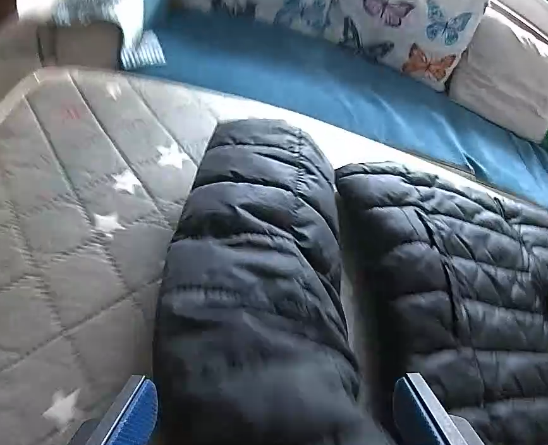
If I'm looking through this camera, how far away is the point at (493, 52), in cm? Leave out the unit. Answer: 133.4
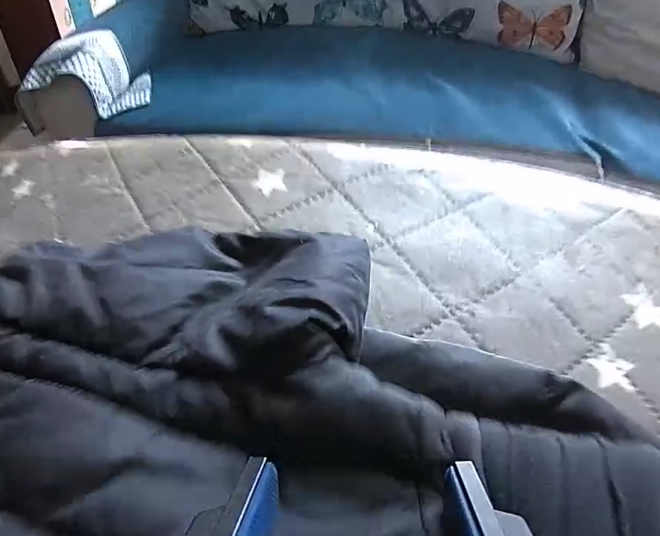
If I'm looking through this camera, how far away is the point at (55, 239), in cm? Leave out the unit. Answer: 26.4
